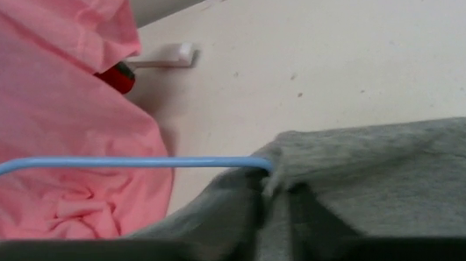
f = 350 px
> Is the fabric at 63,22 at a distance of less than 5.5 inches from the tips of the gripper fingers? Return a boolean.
false
